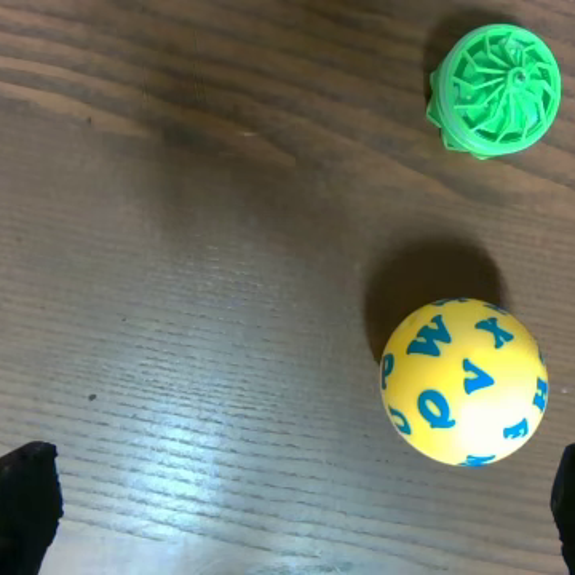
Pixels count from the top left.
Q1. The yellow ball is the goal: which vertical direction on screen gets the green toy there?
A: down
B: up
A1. A

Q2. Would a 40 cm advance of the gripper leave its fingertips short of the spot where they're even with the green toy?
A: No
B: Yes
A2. A

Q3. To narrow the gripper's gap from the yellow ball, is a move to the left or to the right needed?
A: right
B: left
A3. A

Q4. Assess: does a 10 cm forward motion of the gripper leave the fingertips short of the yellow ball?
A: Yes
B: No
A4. B

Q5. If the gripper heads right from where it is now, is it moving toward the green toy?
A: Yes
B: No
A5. A

